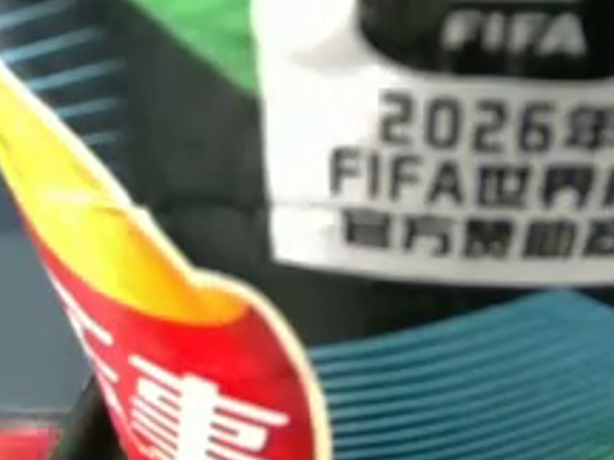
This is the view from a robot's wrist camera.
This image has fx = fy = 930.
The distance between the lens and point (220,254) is 5 cm.
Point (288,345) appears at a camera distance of 5 cm.
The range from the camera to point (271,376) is 5 cm.
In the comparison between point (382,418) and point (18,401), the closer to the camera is point (382,418).
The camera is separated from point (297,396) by 5 cm.
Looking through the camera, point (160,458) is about 6 cm away.
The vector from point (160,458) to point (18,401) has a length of 38 cm.
